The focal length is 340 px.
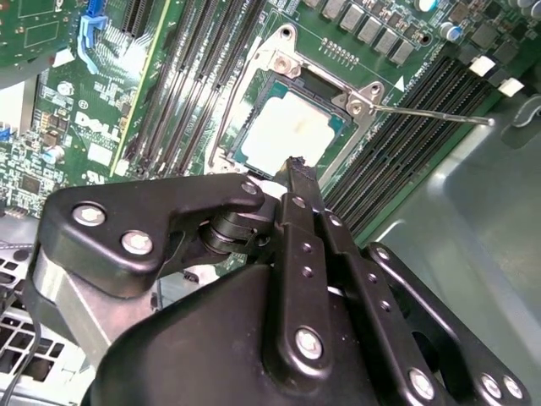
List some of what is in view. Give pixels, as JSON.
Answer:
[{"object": "thin wire lever", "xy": [431, 114]}]

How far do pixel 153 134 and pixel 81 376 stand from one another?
0.179 metres

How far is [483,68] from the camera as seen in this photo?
155 millimetres

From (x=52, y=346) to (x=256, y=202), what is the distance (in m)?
0.224

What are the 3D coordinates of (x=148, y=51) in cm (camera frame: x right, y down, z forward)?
(-6.3, -7.7, 17.2)

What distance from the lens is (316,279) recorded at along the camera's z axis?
0.084 m

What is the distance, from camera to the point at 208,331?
0.063 m

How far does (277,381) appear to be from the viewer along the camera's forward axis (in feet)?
0.198

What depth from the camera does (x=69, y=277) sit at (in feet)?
0.228

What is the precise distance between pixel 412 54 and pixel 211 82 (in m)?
0.105

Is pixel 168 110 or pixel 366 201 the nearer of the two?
pixel 168 110

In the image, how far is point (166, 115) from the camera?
187mm

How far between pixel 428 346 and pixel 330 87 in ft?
0.431

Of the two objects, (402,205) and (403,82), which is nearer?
(403,82)

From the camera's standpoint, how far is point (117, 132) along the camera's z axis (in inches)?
7.83

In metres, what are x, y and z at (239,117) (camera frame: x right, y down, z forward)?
(-0.017, -0.047, 0.190)

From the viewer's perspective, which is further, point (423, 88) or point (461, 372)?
point (423, 88)

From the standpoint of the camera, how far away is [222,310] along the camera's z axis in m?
0.070
